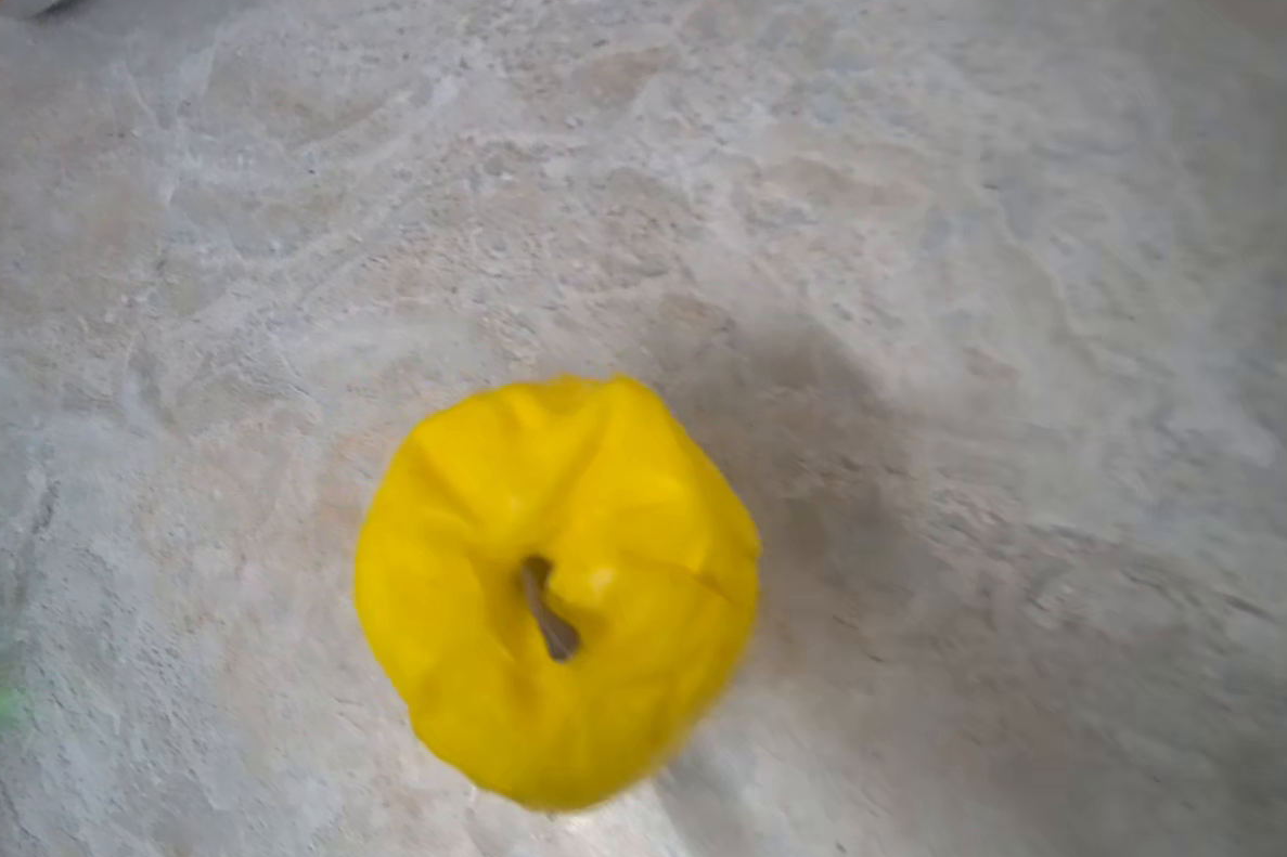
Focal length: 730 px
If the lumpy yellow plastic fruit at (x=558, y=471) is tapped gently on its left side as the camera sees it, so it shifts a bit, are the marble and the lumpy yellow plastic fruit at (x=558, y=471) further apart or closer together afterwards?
closer together

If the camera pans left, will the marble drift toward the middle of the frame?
no

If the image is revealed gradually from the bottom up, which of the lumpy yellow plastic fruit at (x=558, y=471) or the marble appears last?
the marble

